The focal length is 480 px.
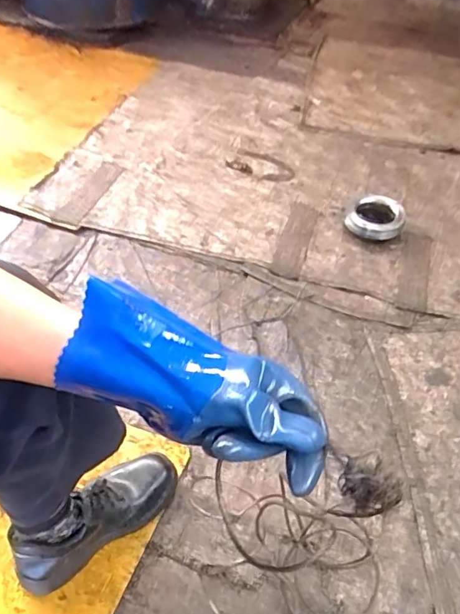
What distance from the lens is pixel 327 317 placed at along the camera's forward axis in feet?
3.459

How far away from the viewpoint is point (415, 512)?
74.8 cm

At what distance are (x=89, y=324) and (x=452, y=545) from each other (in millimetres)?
698

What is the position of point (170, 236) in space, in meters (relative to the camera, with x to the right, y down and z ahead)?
(-0.141, -0.161, 1.240)

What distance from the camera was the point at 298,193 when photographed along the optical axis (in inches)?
54.12

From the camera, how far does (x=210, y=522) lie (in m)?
0.741

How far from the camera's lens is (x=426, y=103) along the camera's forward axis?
1.730 m

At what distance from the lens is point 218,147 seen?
5.054ft

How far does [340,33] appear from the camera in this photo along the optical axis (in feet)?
7.599

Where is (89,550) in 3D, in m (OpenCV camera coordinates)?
(-0.208, 0.365, 0.688)

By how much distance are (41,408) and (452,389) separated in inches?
31.25

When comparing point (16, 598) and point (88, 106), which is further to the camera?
point (88, 106)

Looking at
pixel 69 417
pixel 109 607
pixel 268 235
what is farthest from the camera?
pixel 268 235

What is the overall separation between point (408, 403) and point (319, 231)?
53.2 centimetres

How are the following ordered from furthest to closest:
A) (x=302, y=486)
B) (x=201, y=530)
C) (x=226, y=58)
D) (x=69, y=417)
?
1. (x=226, y=58)
2. (x=201, y=530)
3. (x=69, y=417)
4. (x=302, y=486)

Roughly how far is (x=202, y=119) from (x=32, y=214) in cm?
65.5

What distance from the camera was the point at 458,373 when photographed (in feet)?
3.139

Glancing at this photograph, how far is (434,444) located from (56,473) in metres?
0.659

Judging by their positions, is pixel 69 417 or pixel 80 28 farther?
pixel 80 28

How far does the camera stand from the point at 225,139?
158.1cm

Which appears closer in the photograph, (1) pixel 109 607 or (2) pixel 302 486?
(2) pixel 302 486

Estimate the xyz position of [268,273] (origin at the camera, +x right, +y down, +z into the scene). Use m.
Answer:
(0.094, -0.068, 1.149)

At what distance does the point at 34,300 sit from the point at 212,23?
224.6cm
